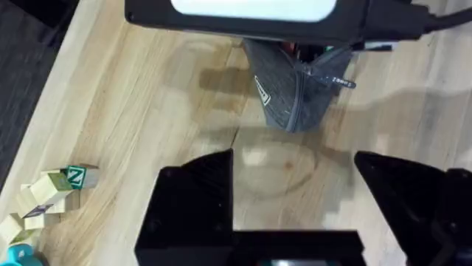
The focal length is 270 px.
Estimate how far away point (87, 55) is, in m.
0.429
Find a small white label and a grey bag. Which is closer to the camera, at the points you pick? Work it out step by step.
Small white label: at (264, 96), depth ≈ 35.1 cm
Grey bag: at (299, 86), depth ≈ 30.4 cm
Depths: 30.4 < 35.1
Closer: grey bag
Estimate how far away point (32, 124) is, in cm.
42.4
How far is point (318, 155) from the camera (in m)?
0.368
